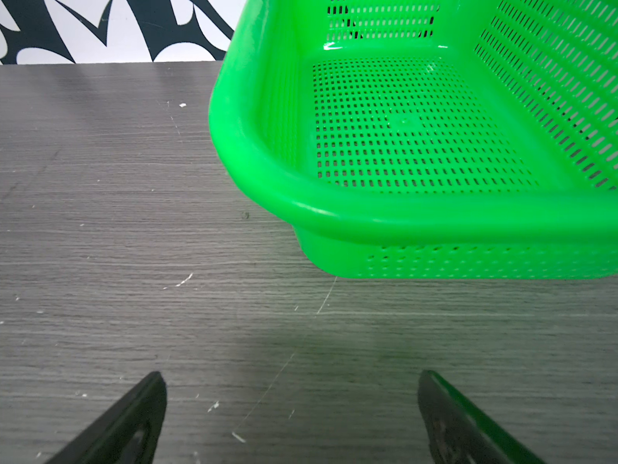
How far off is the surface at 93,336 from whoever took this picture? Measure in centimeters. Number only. 14
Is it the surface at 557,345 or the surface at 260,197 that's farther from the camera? surface at 557,345
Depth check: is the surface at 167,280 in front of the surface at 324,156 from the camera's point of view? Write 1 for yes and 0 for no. 1
